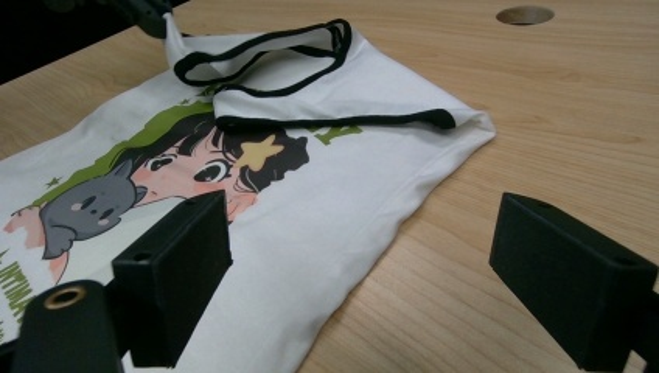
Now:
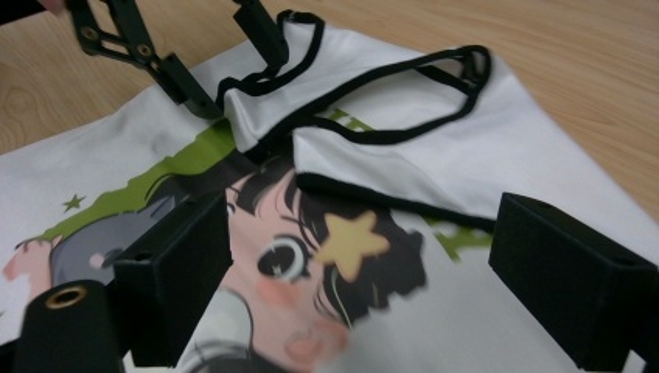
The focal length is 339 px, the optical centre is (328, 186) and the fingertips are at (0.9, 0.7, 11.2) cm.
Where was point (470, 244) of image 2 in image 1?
[339, 135]
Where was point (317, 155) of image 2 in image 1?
[229, 107]
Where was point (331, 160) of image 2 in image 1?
[239, 108]
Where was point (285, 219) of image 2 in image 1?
[213, 152]
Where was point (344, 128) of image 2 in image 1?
[247, 89]
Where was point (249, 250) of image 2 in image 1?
[188, 173]
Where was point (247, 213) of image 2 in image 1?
[186, 156]
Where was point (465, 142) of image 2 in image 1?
[335, 83]
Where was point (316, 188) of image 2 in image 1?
[233, 130]
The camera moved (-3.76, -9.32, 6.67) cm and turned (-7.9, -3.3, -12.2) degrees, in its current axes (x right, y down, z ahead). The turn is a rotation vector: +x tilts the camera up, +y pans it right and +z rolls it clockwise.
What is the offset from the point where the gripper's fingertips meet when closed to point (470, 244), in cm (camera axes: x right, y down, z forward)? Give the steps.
Same point in image 1: (339, 135)
Lens distortion: small
Without the rotation = (339, 135) rotated by (7.9, 3.3, 12.2) degrees = (375, 92)
Shift in y = 92 − 244 = -152 px
Pixels from centre = 92 − 186 = -94 px
Depth = (focal length × move down − pixels from centre × move ahead) ÷ shift = (339 × (-9.32) − (-94) × 6.67) ÷ (-152) = (-3159.48 − (-626.98)) ÷ (-152) = -2532.5 ÷ (-152) = 16.7 cm
Right of the camera = (x − centre x) × depth ÷ focal length = (470 − 328) × 16.7 ÷ 339 = 7.0 cm
Down from the camera = (y − centre y) × depth ÷ focal length = (244 − 186) × 16.7 ÷ 339 = 2.9 cm
Offset = (right, down, depth) − fingertips = (7.0, 2.9, 16.7) − (0.9, 0.7, 11.2) = (6.1, 2.2, 5.5) cm
Between the fingers? no
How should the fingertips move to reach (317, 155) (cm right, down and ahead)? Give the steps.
Same point in image 1: (229, 107)
Lens distortion: small
Without the rotation = (229, 107) rotated by (7.9, 3.3, 12.2) degrees = (270, 39)
Shift in y = 39 − 155 = -116 px
Pixels from centre = 39 − 186 = -147 px
Depth = (focal length × move down − pixels from centre × move ahead) ÷ shift = (339 × (-9.32) − (-147) × 6.67) ÷ (-116) = (-3159.48 − (-980.49)) ÷ (-116) = -2178.99 ÷ (-116) = 18.8 cm
Right of the camera = (x − centre x) × depth ÷ focal length = (317 − 328) × 18.8 ÷ 339 = -0.6 cm
Down from the camera = (y − centre y) × depth ÷ focal length = (155 − 186) × 18.8 ÷ 339 = -1.7 cm
Offset = (right, down, depth) − fingertips = (-0.6, -1.7, 18.8) − (0.9, 0.7, 11.2) = (-1.5, -2.4, 7.6) cm
Between the fingers? no
